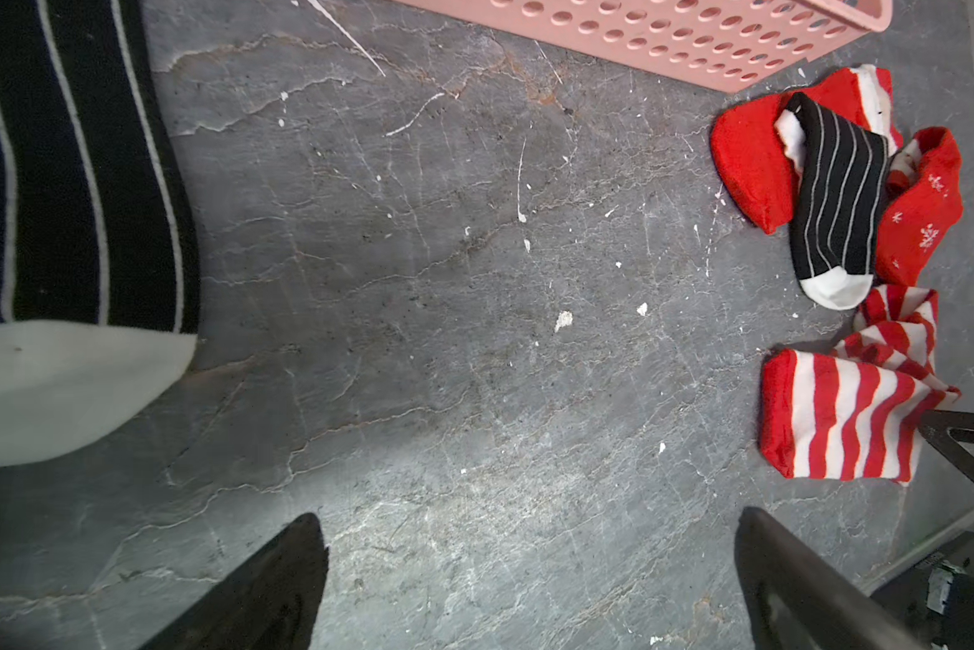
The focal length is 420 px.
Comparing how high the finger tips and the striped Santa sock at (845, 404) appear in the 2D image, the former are lower.
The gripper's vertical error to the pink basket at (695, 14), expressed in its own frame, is 11.2 centimetres up.
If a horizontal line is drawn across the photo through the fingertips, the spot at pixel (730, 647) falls below it.
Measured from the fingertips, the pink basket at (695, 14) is 21.0 centimetres away.
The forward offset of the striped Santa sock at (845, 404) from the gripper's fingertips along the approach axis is 15.5 centimetres.
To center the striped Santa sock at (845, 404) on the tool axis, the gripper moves 20.8 centimetres right and 9.2 centimetres down.
